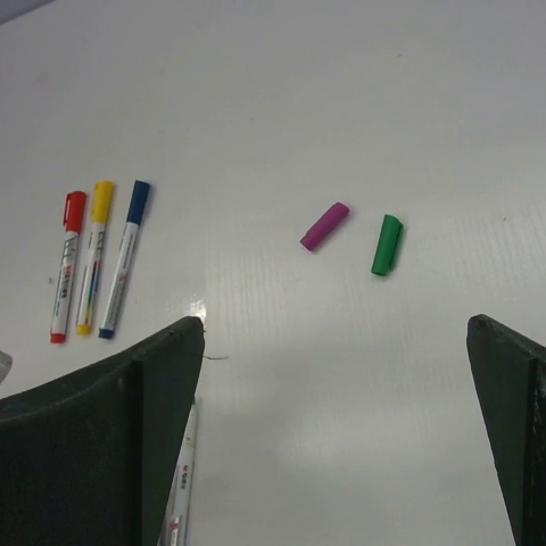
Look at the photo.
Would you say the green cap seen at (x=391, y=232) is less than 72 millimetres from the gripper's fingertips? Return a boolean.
false
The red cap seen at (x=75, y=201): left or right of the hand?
left
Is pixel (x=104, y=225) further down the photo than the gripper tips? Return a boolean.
false
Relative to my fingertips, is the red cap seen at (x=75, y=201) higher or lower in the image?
higher
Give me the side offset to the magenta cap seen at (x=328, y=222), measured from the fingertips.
5 millimetres left
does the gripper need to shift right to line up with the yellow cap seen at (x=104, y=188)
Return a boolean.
false
